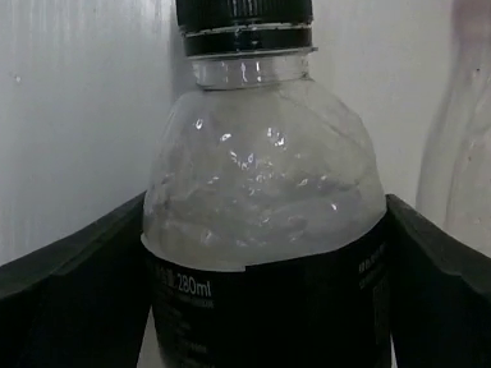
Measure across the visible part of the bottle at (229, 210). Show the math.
Physical span: about 5.7 cm
Edges: (145, 213), (385, 205)
Apparent span = sqrt((385 - 145)^2 + (213 - 205)^2) = 240 px
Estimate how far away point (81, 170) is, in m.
0.144
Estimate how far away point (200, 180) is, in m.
0.107
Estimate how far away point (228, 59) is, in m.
0.107
